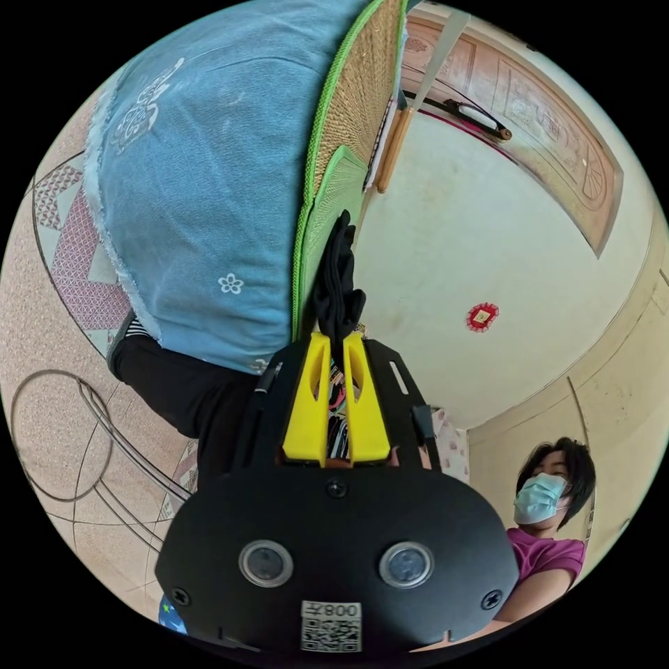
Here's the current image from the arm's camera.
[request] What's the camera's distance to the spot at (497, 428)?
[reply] The depth of the spot at (497, 428) is 2.646 metres.
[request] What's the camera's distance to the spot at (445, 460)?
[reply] The depth of the spot at (445, 460) is 2.439 metres.
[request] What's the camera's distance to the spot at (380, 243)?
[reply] The depth of the spot at (380, 243) is 1.553 metres.
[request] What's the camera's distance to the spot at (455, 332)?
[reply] The depth of the spot at (455, 332) is 1.982 metres.
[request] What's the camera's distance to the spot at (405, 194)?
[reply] The depth of the spot at (405, 194) is 1.190 metres.
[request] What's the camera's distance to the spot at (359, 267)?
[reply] The depth of the spot at (359, 267) is 1.769 metres.
